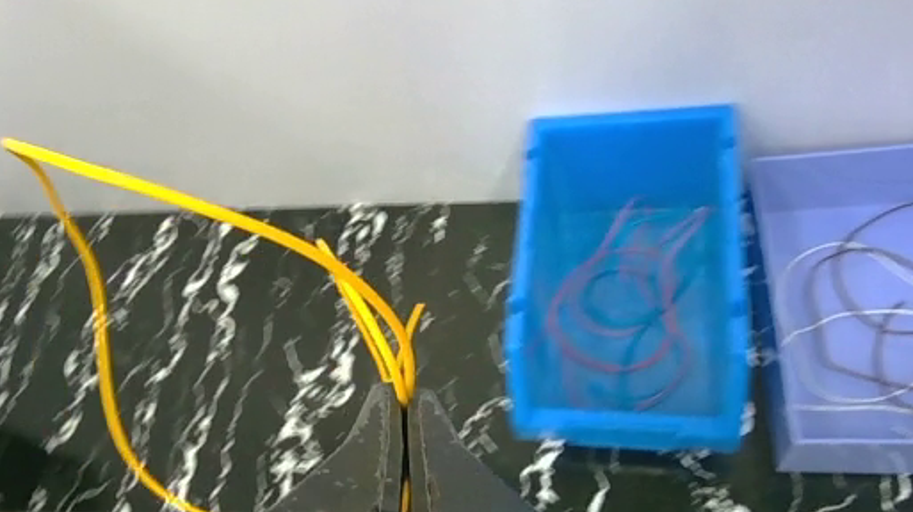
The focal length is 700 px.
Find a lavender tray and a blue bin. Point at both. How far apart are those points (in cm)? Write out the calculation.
Lavender tray: at (853, 180), depth ≈ 53.2 cm
Blue bin: at (522, 269), depth ≈ 49.1 cm
Offset across the image ≈ 27.2 cm
Depth offset = 53.2 - 49.1 = 4.1 cm
Straight-line distance = √(offset across the image² + depth offset²) = √(27.2² + 4.1²) = 27.5 cm
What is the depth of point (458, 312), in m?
0.62
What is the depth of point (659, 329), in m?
0.56
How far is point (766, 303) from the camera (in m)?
0.51
